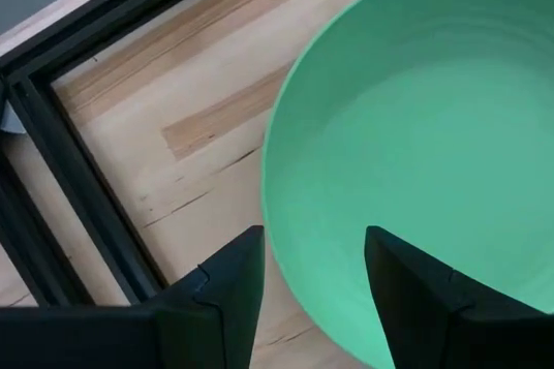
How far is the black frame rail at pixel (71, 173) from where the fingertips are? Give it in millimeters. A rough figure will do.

205

